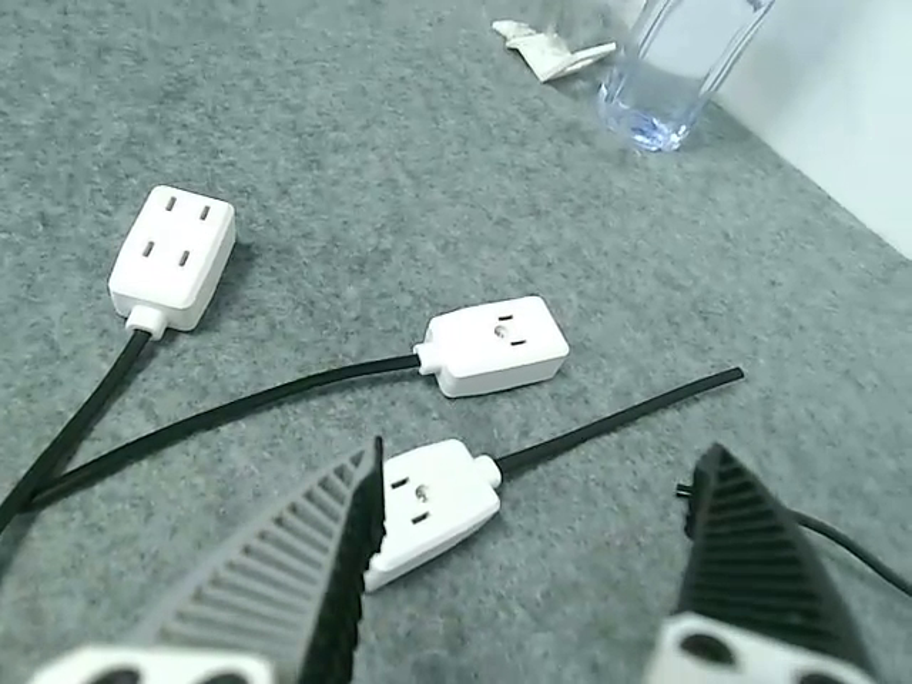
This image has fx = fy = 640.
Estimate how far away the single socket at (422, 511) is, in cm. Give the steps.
Actual size ≈ 3.1 cm
Endpoints: (393, 458), (445, 551)
Size in the image = √((445 − 393)² + (551 − 458)²) = 107 px
Depth = focal length × actual size / size in the image = 640 × 3.1 / 107 = 18.5 cm
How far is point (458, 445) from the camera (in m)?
0.205
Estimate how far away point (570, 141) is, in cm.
36.9
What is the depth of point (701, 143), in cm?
41.4
